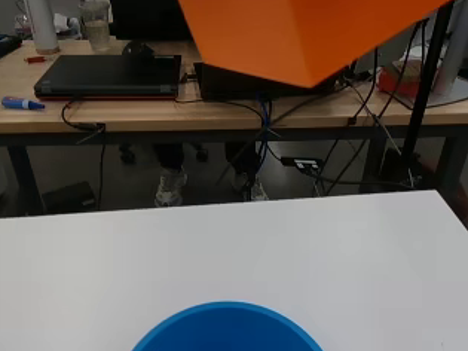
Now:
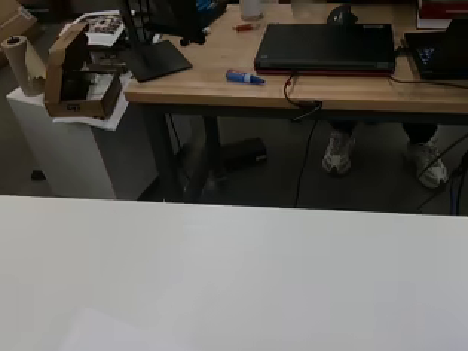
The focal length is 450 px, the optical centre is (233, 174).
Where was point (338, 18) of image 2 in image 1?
[131, 50]
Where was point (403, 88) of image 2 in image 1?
[186, 109]
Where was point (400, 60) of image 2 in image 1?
[187, 85]
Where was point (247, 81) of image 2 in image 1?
[26, 107]
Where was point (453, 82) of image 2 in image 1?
[231, 102]
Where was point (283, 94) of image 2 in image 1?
[61, 118]
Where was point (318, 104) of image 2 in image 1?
[101, 127]
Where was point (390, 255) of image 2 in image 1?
[108, 249]
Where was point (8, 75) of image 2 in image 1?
out of view
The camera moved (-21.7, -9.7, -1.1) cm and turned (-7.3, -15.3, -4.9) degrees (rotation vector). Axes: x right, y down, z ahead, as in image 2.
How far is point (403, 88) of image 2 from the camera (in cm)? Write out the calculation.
Same point in image 1: (186, 109)
Lens distortion: small
With the camera's turn undone = (186, 109) rotated by (7.3, 15.3, 4.9) degrees = (316, 49)
Shift in x = 316 − 403 = -87 px
Pixels from centre = 316 − 233 = 83 px
Depth = (focal length × move right − pixels from centre × move ahead) ÷ shift = (450 × (-21.7) − 83 × (-1.1)) ÷ (-87) = (-9765 − (-91.3)) ÷ (-87) = -9673.7 ÷ (-87) = 111.2 cm
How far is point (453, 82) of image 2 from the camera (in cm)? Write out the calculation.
Same point in image 1: (231, 102)
Lens distortion: small
With the camera's turn undone = (231, 102) rotated by (7.3, 15.3, 4.9) degrees = (365, 43)
Shift in x = 365 − 453 = -88 px
Pixels from centre = 365 − 233 = 132 px
Depth = (focal length × move right − pixels from centre × move ahead) ÷ shift = (450 × (-21.7) − 132 × (-1.1)) ÷ (-88) = (-9765 − (-145.2)) ÷ (-88) = -9619.8 ÷ (-88) = 109.3 cm
